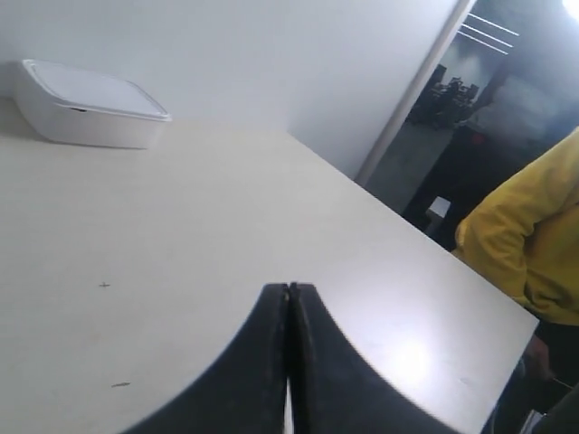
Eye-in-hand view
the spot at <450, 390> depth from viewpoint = 51.3 centimeters
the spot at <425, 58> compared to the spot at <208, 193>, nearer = the spot at <208, 193>
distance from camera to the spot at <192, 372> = 37.1 centimeters
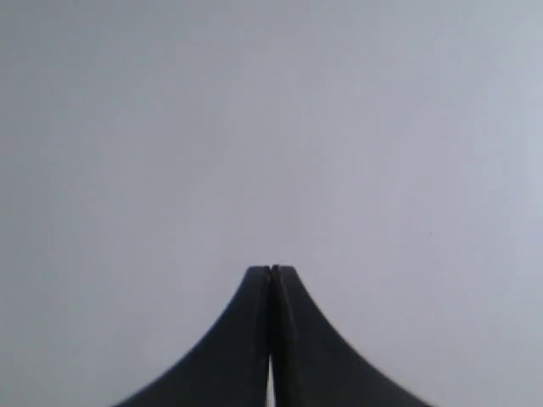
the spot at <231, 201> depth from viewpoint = 37.6 centimeters
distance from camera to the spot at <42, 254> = 38.4 centimeters
